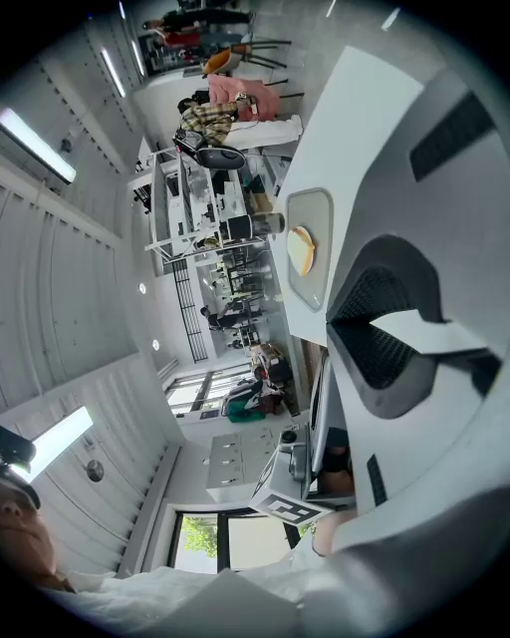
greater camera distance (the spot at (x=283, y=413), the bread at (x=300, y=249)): spot at (x=283, y=413)
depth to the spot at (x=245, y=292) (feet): 11.3
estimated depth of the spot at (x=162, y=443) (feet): 6.8
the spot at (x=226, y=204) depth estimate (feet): 5.4
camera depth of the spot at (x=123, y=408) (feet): 5.1
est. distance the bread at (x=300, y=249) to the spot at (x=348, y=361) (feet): 1.4
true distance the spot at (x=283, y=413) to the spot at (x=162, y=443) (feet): 8.0
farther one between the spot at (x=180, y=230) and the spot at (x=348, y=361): spot at (x=180, y=230)
